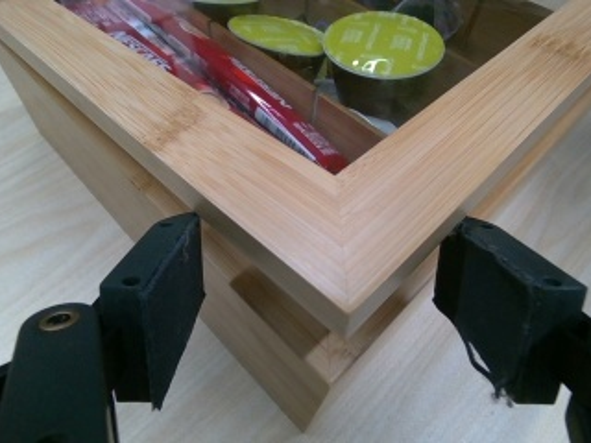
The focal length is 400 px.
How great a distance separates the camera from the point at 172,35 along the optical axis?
17.9 centimetres

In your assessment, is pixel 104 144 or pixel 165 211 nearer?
pixel 165 211

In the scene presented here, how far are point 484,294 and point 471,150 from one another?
3.5cm

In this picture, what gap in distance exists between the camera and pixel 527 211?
0.232m

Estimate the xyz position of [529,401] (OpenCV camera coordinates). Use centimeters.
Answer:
(4.2, 3.3, 7.3)

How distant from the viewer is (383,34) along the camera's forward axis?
0.589ft

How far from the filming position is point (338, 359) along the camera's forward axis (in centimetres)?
9.4

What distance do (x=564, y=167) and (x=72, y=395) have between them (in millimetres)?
291

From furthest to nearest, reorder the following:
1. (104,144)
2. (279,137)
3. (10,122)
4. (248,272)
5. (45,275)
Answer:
(10,122)
(45,275)
(279,137)
(104,144)
(248,272)

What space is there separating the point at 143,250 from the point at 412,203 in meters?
0.056

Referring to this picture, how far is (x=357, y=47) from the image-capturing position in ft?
0.571

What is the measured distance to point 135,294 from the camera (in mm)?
65

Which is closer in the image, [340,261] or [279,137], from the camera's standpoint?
[340,261]

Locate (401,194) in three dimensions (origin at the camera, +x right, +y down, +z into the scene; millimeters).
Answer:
(23, -6, 87)

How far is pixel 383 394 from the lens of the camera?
168 mm

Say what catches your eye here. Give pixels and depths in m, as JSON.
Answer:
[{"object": "box", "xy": [331, 229], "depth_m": 0.081}]

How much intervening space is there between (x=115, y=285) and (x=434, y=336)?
0.513 ft

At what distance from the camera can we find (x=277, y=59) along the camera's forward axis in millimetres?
179
